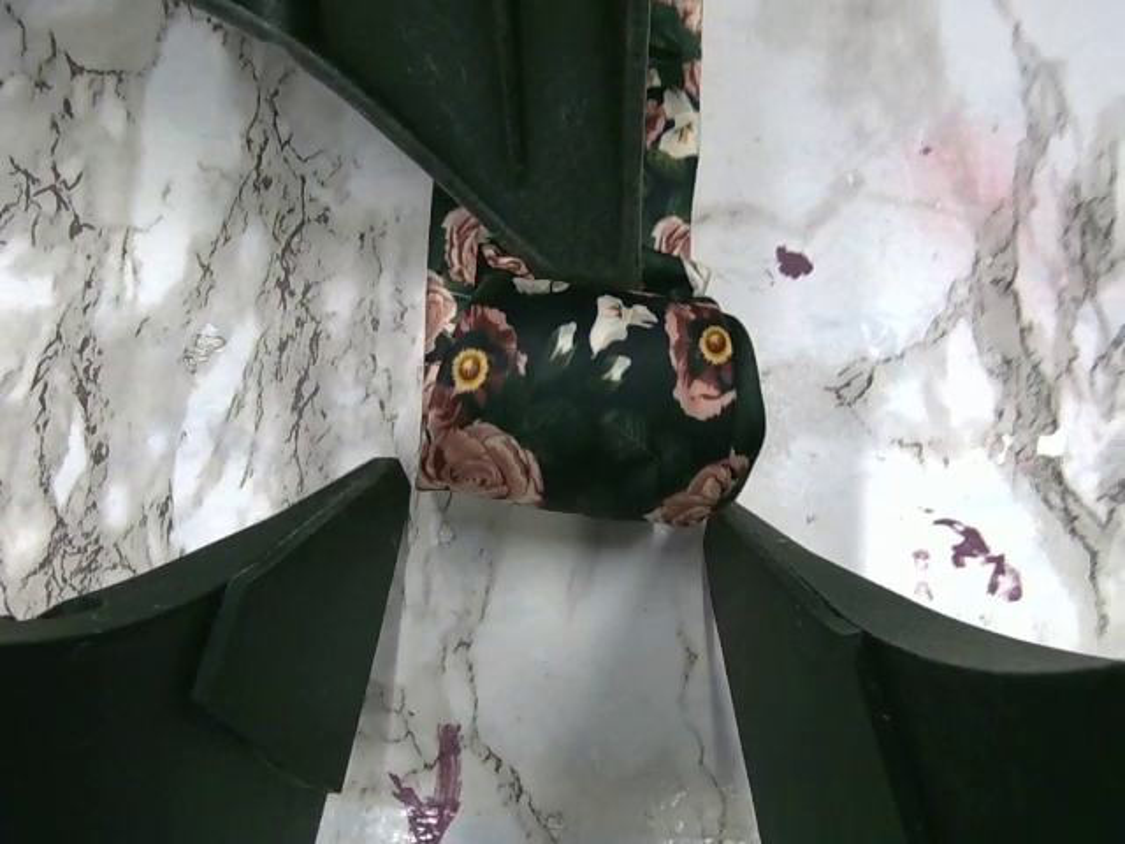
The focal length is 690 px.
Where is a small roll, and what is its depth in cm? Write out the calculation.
Pixel: (575, 400)
Opposite edges: (426, 387), (764, 414)
Apparent size = sqrt((764 - 426)^2 + (414 - 387)^2) = 339 px
True size: about 5.7 cm
Depth = focal length * true size / apparent size = 690 * 5.7 / 339 = 11.6 cm
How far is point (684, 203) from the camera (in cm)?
15.3
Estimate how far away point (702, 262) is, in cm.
16.8
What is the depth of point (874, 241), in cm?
17.3
